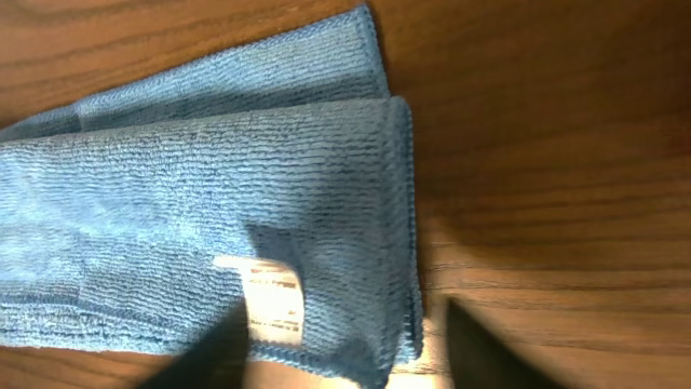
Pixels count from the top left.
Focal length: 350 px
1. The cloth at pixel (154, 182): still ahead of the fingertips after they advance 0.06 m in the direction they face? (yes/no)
no
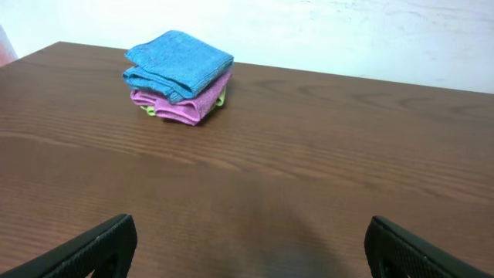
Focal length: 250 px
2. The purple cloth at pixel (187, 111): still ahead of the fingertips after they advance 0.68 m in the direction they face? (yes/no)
no
